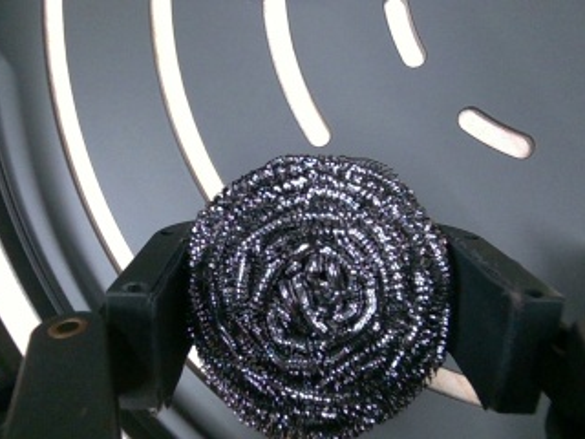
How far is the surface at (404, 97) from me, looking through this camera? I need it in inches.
5.3
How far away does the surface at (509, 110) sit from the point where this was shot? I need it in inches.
5.3
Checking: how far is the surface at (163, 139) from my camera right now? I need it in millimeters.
137
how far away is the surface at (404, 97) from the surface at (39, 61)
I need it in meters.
0.130
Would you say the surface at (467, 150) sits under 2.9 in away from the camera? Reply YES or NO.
NO
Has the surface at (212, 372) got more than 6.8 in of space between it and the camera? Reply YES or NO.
NO
